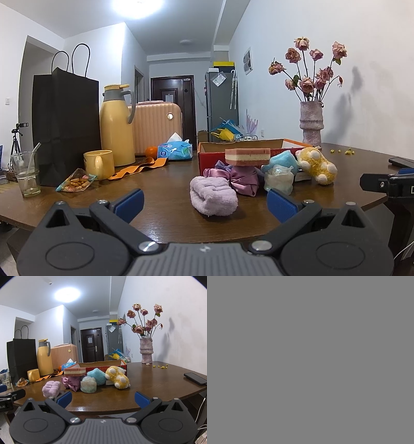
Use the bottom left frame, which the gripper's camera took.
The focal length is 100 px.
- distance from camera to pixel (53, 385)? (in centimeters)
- 32.3 cm.
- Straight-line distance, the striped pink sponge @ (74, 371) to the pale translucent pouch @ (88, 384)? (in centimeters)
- 7.3 cm.
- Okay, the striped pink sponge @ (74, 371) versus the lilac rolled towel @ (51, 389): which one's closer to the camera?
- The lilac rolled towel.
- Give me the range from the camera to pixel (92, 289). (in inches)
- 80.7 in.
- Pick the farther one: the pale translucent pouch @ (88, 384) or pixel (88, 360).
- Pixel (88, 360).
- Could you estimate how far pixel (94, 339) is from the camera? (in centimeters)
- 498.4 cm.
